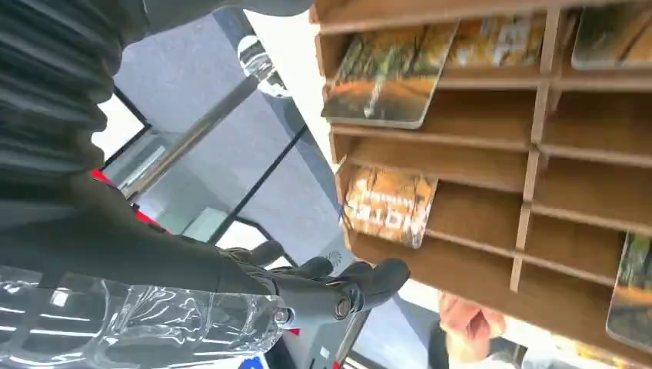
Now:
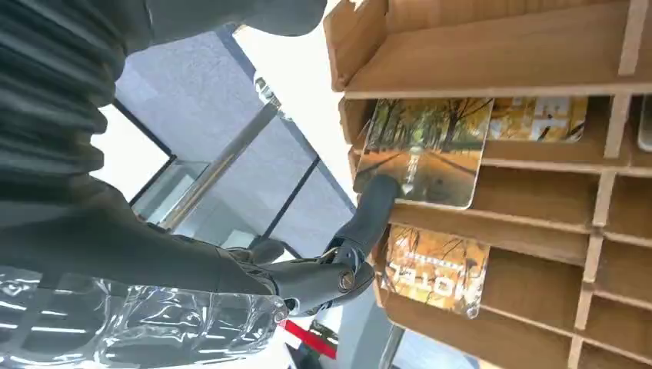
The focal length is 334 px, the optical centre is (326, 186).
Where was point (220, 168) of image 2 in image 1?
[195, 136]
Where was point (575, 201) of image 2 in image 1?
[517, 122]
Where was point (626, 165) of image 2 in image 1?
[556, 76]
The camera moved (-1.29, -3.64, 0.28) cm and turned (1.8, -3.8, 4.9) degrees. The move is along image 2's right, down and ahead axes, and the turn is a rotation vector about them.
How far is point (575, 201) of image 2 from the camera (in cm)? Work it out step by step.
Same point in image 1: (517, 122)
Lens distortion: small
With the camera's turn undone = (517, 122) rotated by (-1.8, 3.8, -4.9) degrees = (540, 113)
Disparity in y = 113 - 201 = -88 px
Pixels from centre = 113 - 186 = -73 px
Depth = (focal length * move down - pixels from centre * move ahead) / disparity = (334 * (-3.64) - (-73) * 0.28) / (-88) = (-1215.76 - (-20.44)) / (-88) = -1195.32 / (-88) = 13.6 cm
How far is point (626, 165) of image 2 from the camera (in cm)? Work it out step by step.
Same point in image 1: (556, 76)
Lens distortion: small
With the camera's turn undone = (556, 76) rotated by (-1.8, 3.8, -4.9) degrees = (577, 62)
Disparity in y = 62 - 165 = -103 px
Pixels from centre = 62 - 186 = -124 px
Depth = (focal length * move down - pixels from centre * move ahead) / disparity = (334 * (-3.64) - (-124) * 0.28) / (-103) = (-1215.76 - (-34.72)) / (-103) = -1181.04 / (-103) = 11.5 cm
